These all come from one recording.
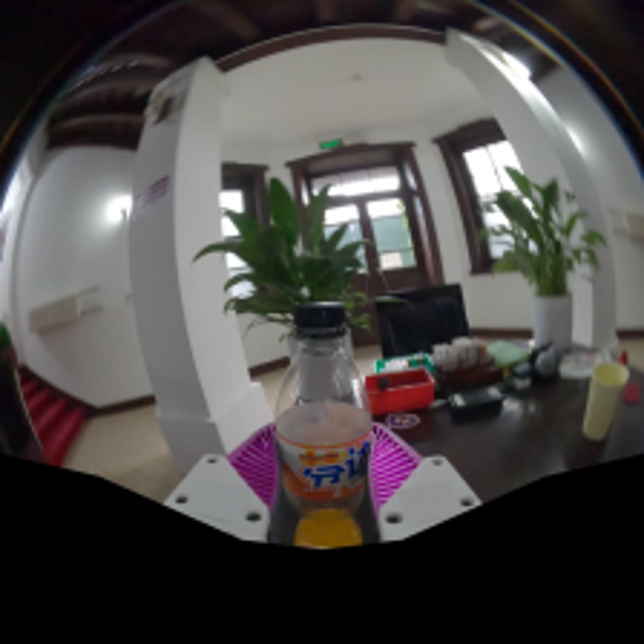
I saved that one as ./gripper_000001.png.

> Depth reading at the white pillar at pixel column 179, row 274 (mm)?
About 1039 mm
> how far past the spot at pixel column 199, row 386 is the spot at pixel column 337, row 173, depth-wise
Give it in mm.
About 2457 mm
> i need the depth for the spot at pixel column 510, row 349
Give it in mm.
About 495 mm
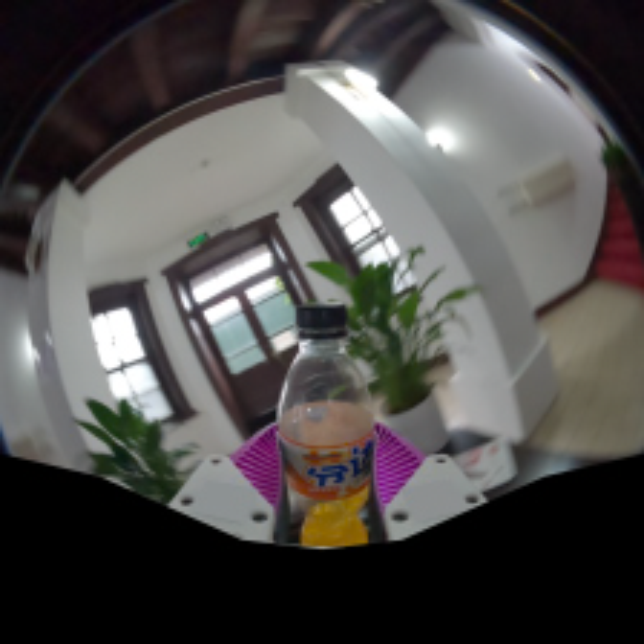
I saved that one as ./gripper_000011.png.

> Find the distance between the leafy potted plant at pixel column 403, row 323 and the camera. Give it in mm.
About 532 mm
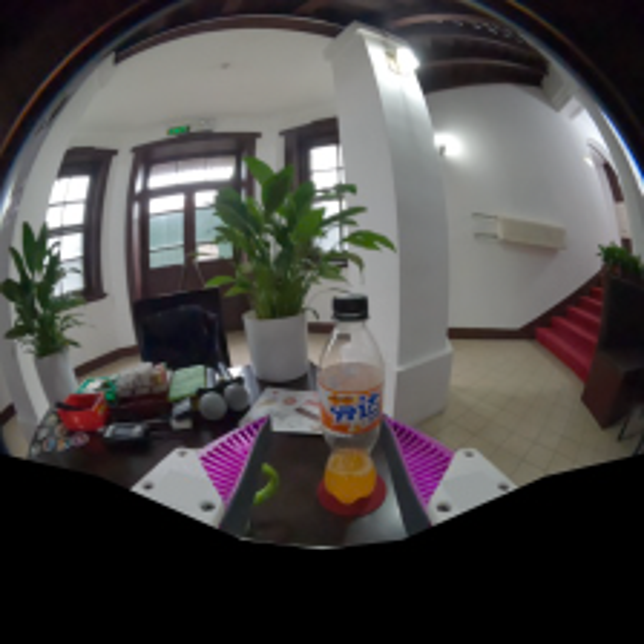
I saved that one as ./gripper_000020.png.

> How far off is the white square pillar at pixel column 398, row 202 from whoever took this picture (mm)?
About 1036 mm
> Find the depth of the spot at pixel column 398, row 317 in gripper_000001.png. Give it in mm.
About 1042 mm
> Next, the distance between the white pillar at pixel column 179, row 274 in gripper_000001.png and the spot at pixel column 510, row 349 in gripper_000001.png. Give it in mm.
About 1304 mm
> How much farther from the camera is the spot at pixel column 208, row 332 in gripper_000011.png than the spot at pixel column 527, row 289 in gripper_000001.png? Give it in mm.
1247 mm
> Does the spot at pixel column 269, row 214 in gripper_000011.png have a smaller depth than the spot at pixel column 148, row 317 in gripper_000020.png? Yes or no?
No
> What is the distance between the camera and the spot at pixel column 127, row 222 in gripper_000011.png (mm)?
About 2110 mm
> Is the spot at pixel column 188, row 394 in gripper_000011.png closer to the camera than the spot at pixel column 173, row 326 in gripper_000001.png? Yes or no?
No
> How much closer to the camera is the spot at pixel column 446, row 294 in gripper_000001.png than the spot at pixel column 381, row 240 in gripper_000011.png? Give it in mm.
2150 mm
